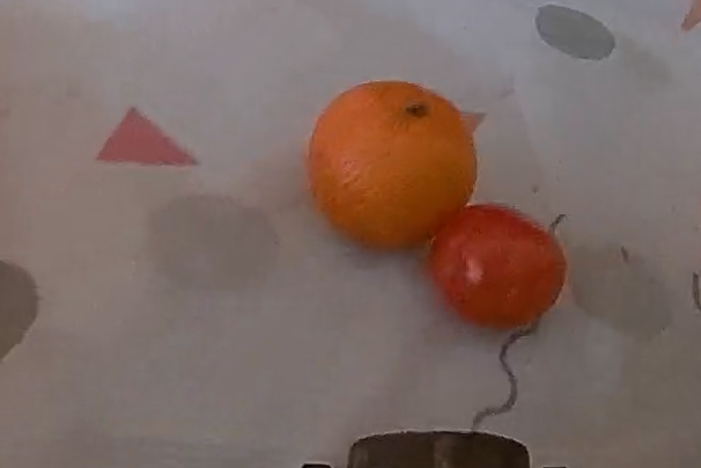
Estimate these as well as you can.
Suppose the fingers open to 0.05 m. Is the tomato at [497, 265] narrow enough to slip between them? Yes
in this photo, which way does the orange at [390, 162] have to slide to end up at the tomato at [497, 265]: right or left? right
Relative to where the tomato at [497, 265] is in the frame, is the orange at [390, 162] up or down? up
